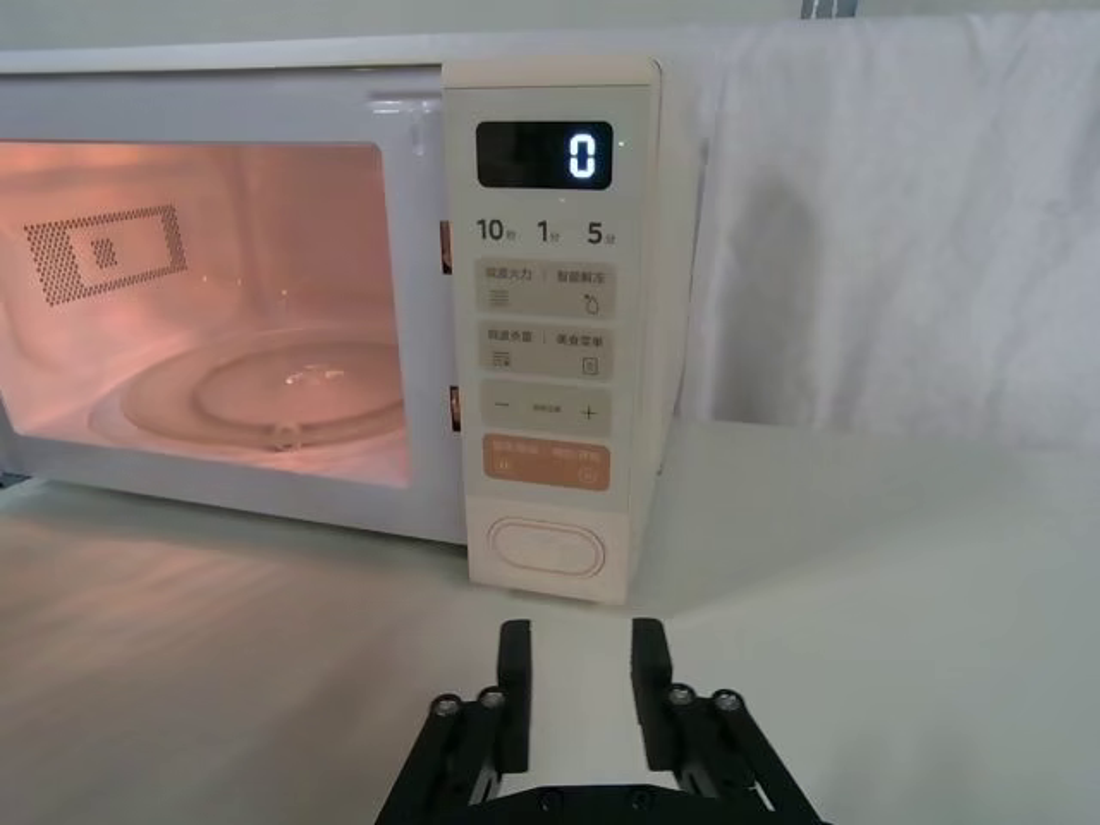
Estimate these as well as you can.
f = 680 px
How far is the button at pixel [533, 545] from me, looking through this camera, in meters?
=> The depth is 0.326m.
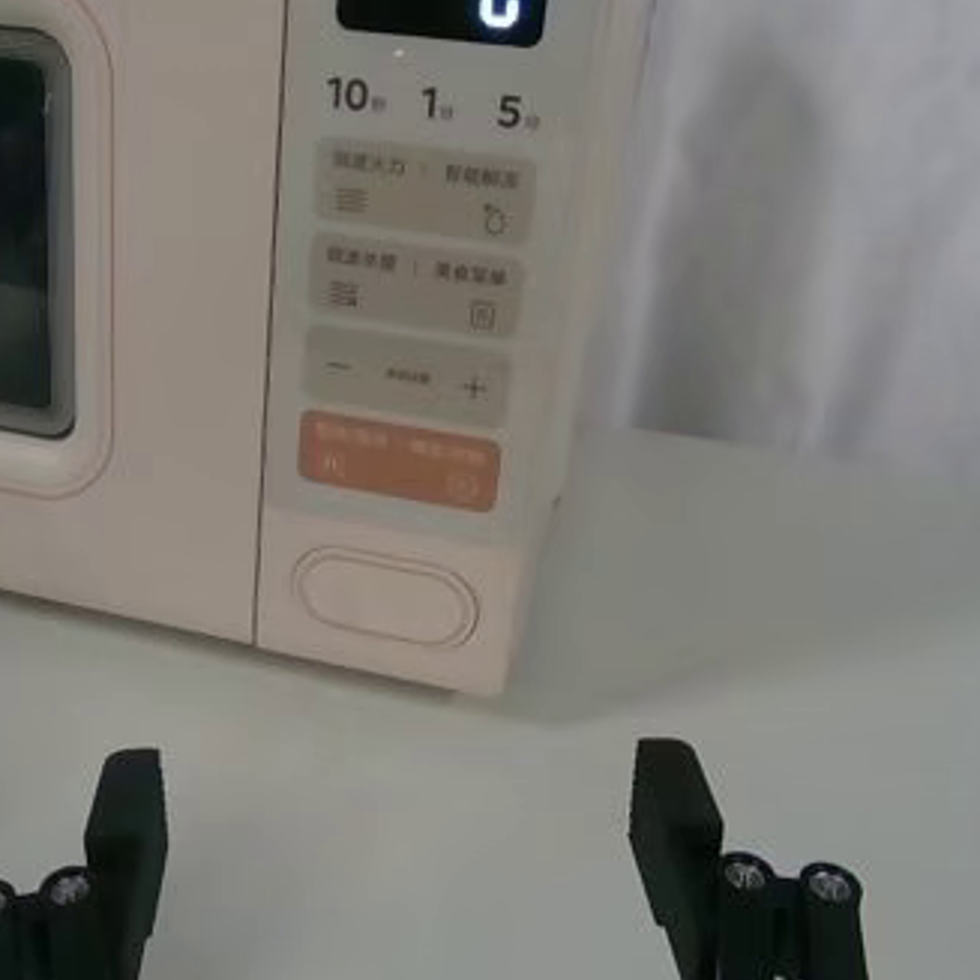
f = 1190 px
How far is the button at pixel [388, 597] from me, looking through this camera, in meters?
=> The depth is 0.359m.
